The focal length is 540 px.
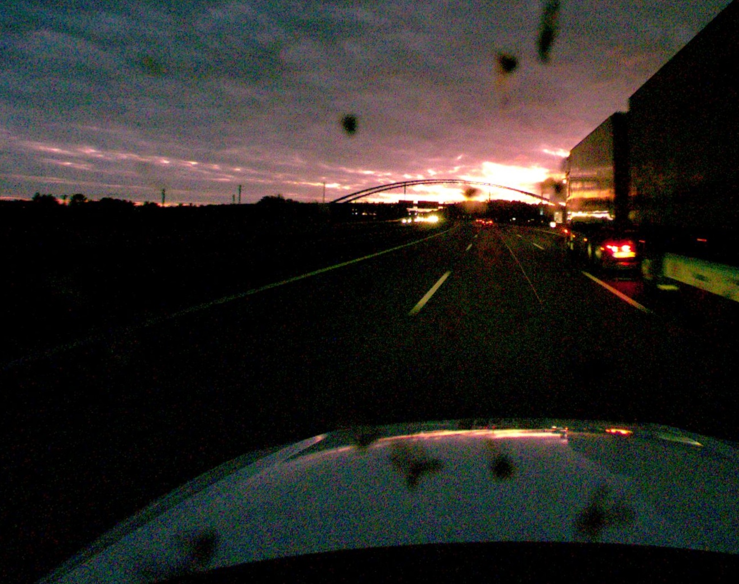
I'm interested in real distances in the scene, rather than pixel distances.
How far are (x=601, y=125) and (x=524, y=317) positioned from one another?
7427 mm

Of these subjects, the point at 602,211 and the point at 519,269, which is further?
the point at 519,269

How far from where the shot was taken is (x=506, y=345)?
6.38 meters

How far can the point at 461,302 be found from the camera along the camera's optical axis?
977 cm

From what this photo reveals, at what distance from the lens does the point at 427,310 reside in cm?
915

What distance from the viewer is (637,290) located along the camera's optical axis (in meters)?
10.2

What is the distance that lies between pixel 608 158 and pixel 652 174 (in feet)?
12.9

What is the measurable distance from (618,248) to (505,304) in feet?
12.7

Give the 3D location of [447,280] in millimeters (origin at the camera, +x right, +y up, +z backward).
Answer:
(1842, 237, -13263)

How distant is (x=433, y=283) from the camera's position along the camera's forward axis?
505 inches

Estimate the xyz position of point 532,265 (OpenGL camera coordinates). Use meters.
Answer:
(4.98, 0.74, -16.45)

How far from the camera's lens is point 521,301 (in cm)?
950

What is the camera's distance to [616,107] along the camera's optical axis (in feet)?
35.5

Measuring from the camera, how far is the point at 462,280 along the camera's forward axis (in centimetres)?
1321

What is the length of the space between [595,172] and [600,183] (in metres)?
0.75

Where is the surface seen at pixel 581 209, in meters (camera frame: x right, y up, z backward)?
(6.70, 2.54, -16.46)

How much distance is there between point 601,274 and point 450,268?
4.91 m

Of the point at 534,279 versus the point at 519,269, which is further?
the point at 519,269

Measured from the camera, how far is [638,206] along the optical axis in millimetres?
10658

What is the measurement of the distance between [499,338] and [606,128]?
8.10m
